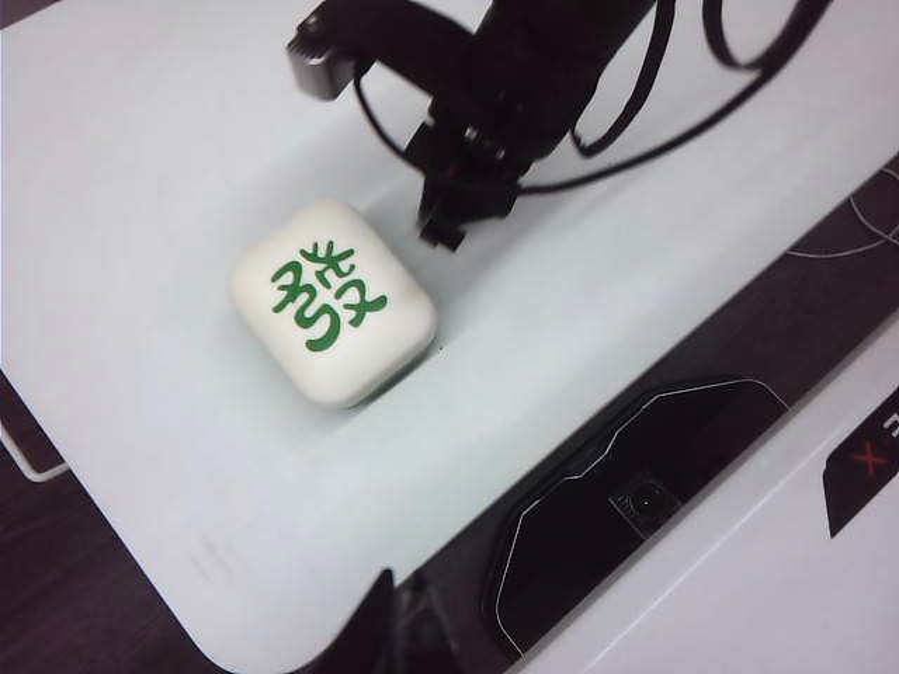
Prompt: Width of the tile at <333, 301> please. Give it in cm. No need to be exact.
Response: Approx. 9 cm

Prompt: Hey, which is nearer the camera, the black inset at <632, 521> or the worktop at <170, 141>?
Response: The worktop

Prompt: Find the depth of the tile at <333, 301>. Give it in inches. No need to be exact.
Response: Approx. 14 in

